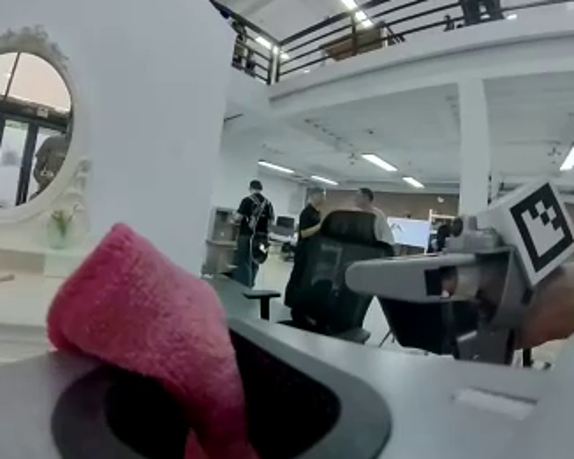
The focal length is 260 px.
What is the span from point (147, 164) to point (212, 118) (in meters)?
0.441

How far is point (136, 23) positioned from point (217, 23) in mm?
501

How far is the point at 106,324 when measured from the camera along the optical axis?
0.180 ft

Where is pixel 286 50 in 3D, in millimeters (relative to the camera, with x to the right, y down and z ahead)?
(122, -2798, 3665)

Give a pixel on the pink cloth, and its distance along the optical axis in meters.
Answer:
[157, 329], 0.059 meters

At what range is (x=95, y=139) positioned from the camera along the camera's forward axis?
0.796 m

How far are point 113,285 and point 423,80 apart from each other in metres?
2.926

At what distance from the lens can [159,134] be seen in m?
1.015

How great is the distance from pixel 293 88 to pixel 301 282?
2728mm

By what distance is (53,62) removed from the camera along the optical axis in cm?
59.2

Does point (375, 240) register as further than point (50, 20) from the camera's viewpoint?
Yes

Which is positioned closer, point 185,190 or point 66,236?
point 66,236

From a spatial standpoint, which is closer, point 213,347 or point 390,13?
point 213,347

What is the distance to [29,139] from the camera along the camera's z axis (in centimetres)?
62.2

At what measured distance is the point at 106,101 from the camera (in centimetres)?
79.3

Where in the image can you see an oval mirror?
[6,127]

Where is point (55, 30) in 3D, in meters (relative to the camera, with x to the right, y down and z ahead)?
(-0.818, -0.734, 0.557)

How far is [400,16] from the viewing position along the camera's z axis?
9.185ft

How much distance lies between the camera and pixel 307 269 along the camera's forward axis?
1703mm
